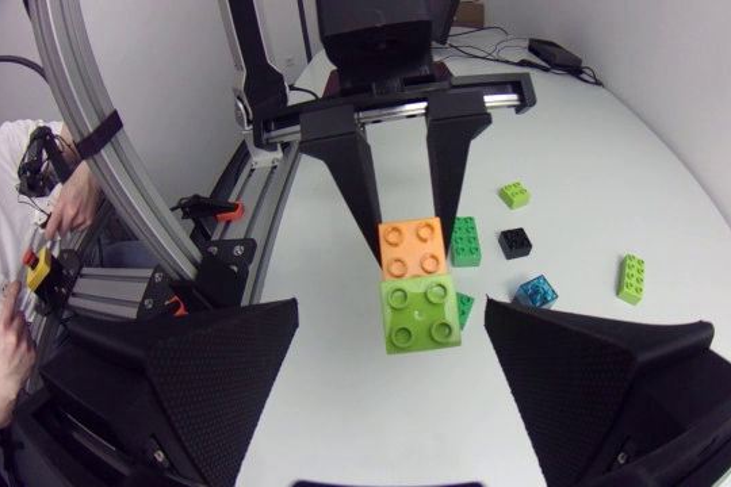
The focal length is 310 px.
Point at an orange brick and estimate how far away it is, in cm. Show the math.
Position in the image: (412, 237)
Opposite edges: (381, 252), (443, 246)
Size in the image = √((443 - 381)² + (252 - 246)²) = 62 px
Physical size ≈ 3.0 cm
Distance from the camera = focal length · physical size / size in the image = 310 · 3.0 / 62 = 15.0 cm
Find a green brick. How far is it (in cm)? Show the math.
Position in the image: (417, 299)
Opposite edges: (415, 277), (424, 350)
Size in the image = √((424 - 415)² + (350 - 277)²) = 74 px
Physical size ≈ 3.1 cm
Distance from the camera = focal length · physical size / size in the image = 310 · 3.1 / 74 = 13.0 cm
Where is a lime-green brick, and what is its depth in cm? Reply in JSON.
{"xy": [513, 194], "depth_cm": 40.2}
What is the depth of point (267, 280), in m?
0.353
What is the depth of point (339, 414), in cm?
24.7
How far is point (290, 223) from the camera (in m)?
0.417
